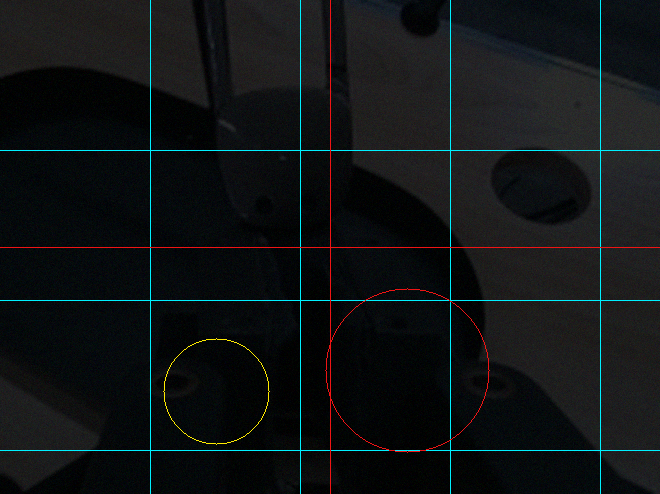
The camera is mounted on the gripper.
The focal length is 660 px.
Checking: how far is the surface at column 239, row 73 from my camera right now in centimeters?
~39.1 cm

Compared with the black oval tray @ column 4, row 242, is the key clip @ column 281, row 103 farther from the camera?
No

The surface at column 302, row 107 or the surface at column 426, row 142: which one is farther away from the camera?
The surface at column 426, row 142

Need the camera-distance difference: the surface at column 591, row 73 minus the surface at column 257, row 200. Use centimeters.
~119.2 cm

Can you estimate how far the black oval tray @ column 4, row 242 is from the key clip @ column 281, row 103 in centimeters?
~25.9 cm

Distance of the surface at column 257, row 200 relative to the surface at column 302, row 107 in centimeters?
~1.9 cm

